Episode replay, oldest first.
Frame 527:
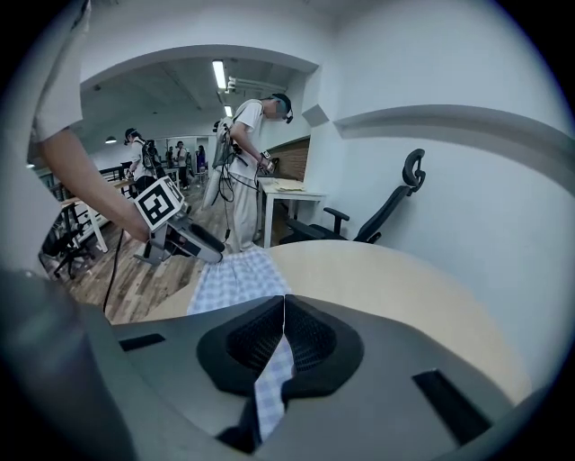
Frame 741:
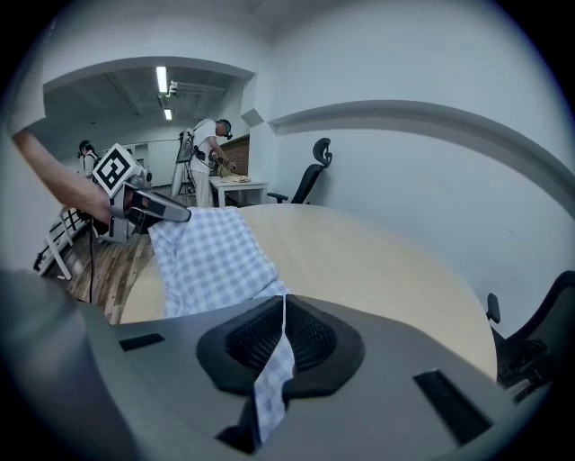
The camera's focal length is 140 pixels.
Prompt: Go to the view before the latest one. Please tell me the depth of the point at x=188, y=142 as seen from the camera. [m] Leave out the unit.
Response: 4.014

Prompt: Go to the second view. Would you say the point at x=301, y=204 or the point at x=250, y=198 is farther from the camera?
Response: point at x=250, y=198

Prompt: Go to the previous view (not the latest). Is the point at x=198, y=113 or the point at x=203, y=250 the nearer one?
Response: point at x=203, y=250

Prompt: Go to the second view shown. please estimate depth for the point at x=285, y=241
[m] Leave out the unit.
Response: 0.398

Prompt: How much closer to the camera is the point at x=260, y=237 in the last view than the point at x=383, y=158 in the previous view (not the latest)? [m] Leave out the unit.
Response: 0.458

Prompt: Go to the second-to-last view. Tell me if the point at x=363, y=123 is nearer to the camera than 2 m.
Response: yes

